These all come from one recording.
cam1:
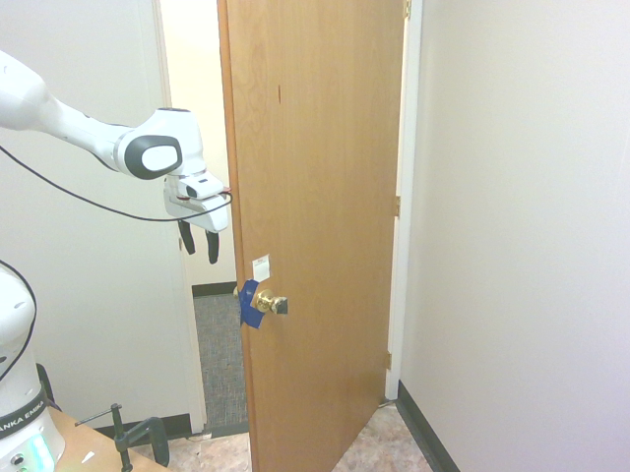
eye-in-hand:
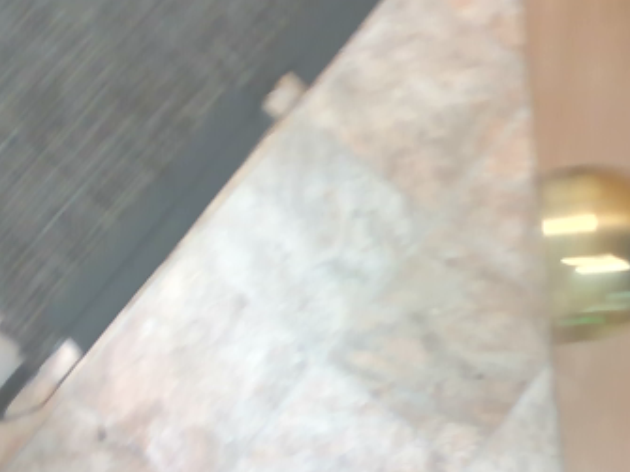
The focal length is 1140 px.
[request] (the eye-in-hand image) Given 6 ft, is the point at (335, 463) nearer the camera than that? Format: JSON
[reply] {"value": true}
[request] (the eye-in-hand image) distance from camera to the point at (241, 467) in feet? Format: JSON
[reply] {"value_ft": 3.9}
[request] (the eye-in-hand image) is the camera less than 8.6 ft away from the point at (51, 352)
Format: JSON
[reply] {"value": true}
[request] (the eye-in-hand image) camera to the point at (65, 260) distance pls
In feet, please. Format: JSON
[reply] {"value_ft": 4.2}
